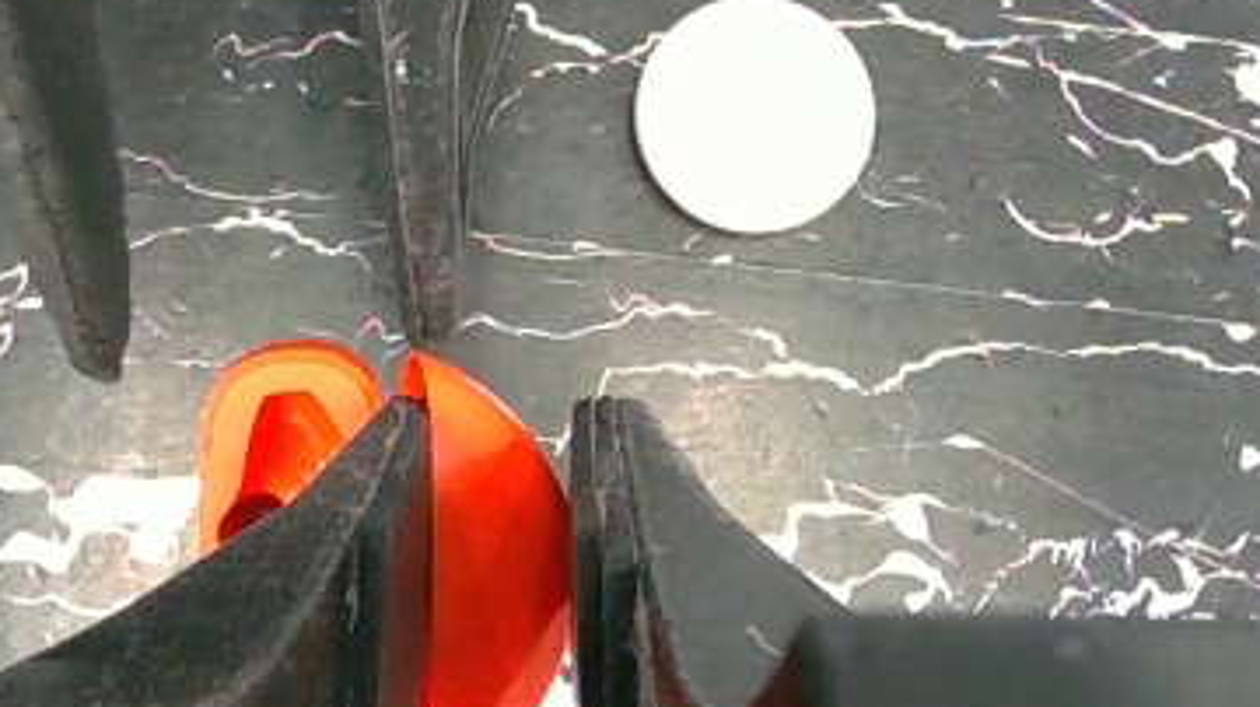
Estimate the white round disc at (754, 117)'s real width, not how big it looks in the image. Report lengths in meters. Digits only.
0.049
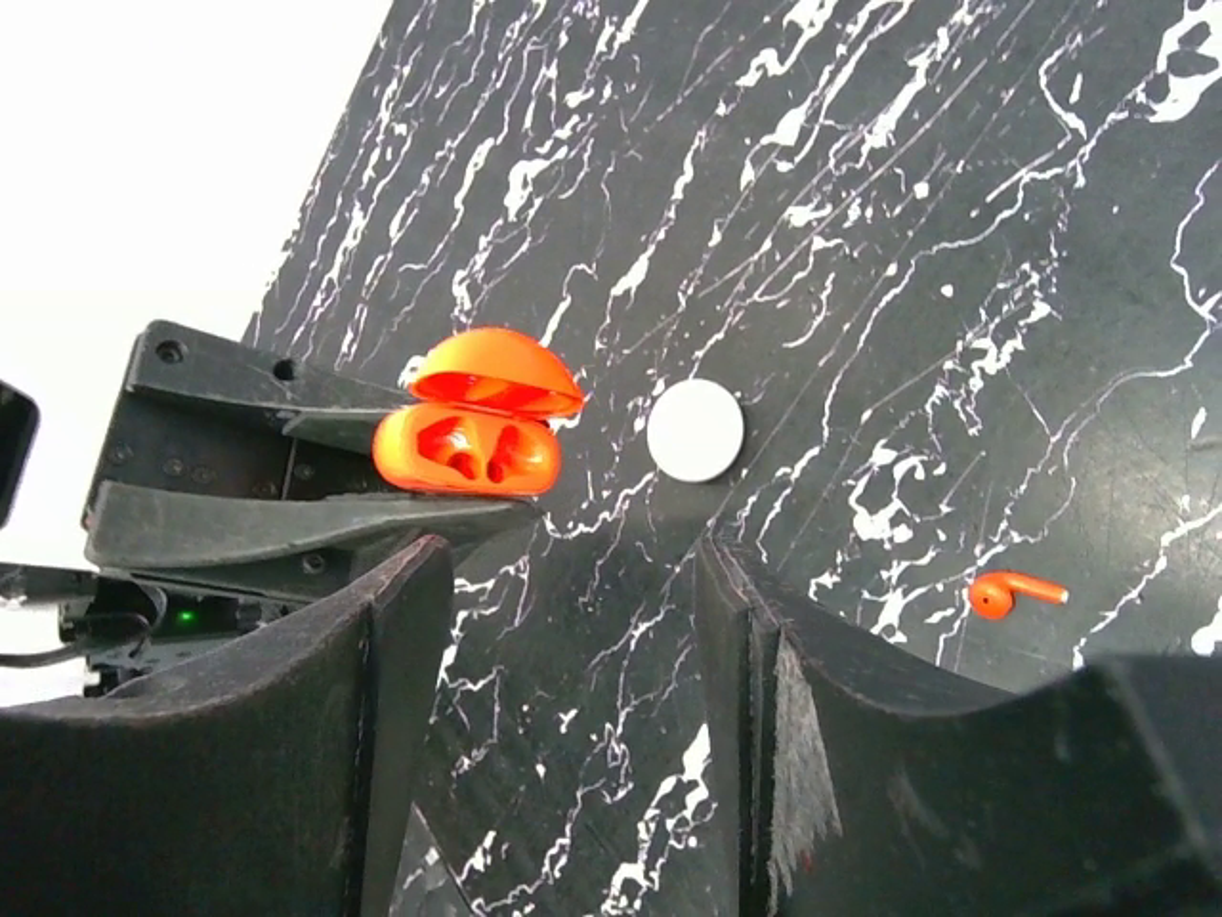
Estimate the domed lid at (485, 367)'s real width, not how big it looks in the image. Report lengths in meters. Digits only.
0.022
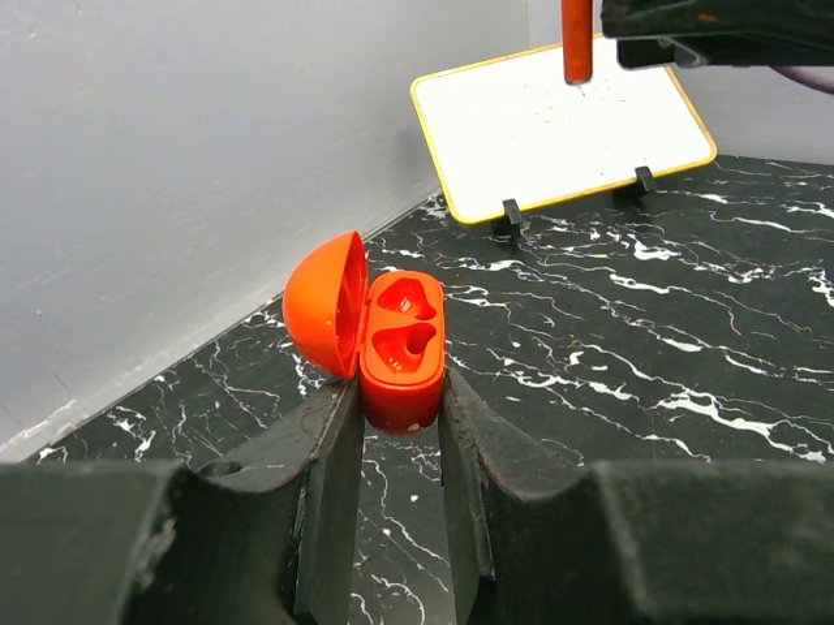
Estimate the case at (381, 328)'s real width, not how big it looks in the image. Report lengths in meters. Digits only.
0.047
